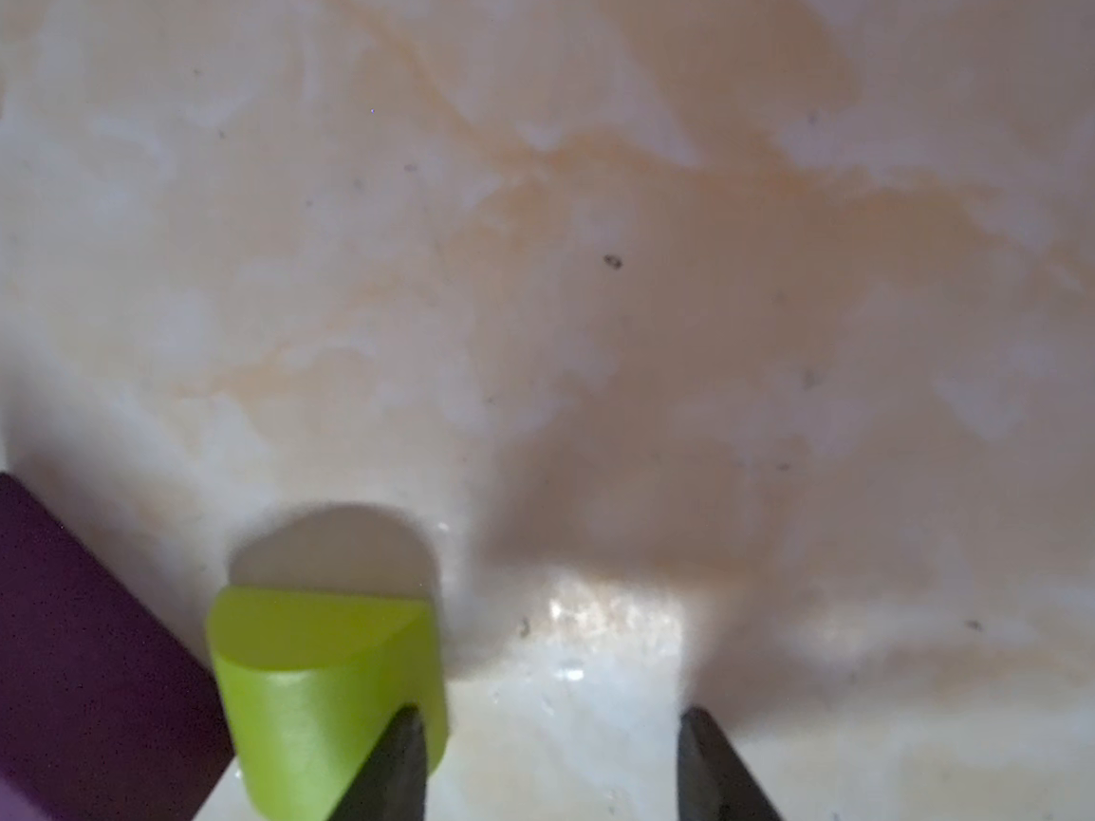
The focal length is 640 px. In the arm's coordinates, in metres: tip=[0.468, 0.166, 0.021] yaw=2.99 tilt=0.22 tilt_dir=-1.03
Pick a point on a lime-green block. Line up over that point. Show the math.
Lime-green block: at (321, 662)
Where the gripper would land: (545, 718)
Offset right in the image ≈ -0.029 m
Offset up in the image ≈ 0.019 m
Image right, in the arm's axes = (cos(yaw), sin(yaw)) = (cos(2.99), sin(2.99)) = (-0.989, 0.151)
Image up, in the arm's axes = (-sin(yaw), cos(yaw)) = (-0.151, -0.989)
Move = offset right × image right + offset up × image up = -0.029 × (-0.989, 0.151) + 0.019 × (-0.151, -0.989) = (0.026, -0.023) m
New position = tip + move = (0.468, 0.166) + (0.026, -0.023) = (0.494, 0.143) m
Length of the move = √(0.026² + (-0.023)²) = 0.035 m
Lined up to begin with (within 0.02 m)? 0.035 ≥ 0.02, so no
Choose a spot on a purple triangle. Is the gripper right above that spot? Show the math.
Purple triangle: at (30, 710)
Where the gripper would land: (545, 718)
Offset right in the image ≈ -0.068 m
Offset up in the image ≈ 0.013 m
Image right, in the arm's axes = (cos(yaw), sin(yaw)) = (cos(2.99), sin(2.99)) = (-0.989, 0.151)
Image up, in the arm's axes = (-sin(yaw), cos(yaw)) = (-0.151, -0.989)
Move = offset right × image right + offset up × image up = -0.068 × (-0.989, 0.151) + 0.013 × (-0.151, -0.989) = (0.065, -0.023) m
New position = tip + move = (0.468, 0.166) + (0.065, -0.023) = (0.533, 0.143) m
Length of the move = √(0.065² + (-0.023)²) = 0.069 m
Lined up (within 0.02 m)? 0.069 ≥ 0.02, so no
